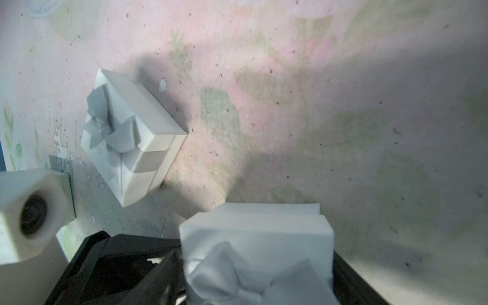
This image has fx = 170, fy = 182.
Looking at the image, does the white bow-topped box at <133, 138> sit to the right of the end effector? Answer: No.
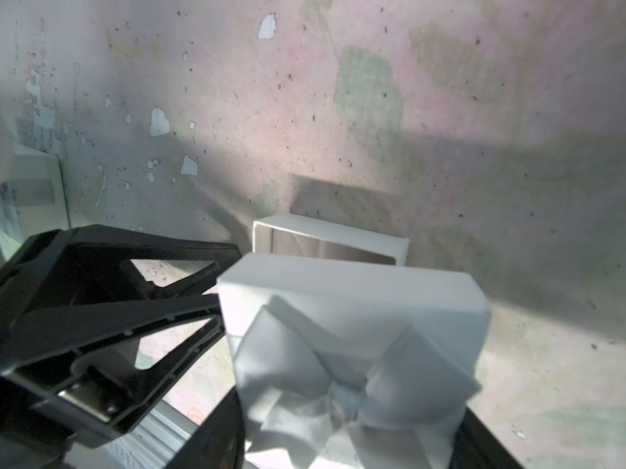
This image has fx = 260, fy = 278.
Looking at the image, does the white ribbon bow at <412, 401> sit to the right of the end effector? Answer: Yes.
